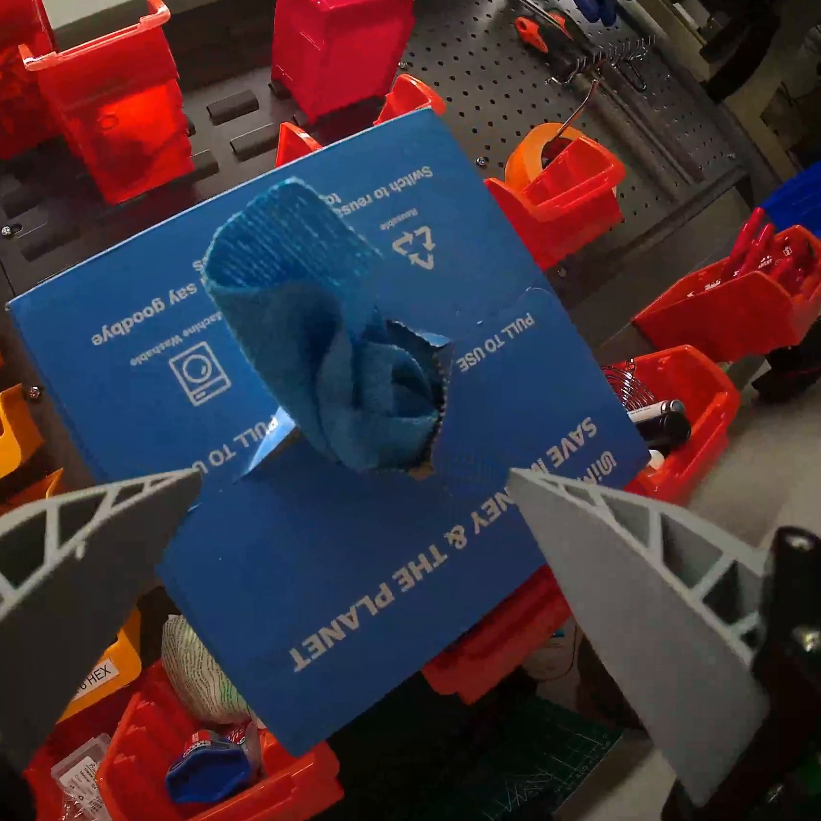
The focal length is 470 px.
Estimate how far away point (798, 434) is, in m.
0.349
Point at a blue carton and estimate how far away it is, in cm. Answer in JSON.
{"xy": [321, 578], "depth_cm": 14.9}
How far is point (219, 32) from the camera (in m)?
0.490
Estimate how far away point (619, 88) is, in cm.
57.2
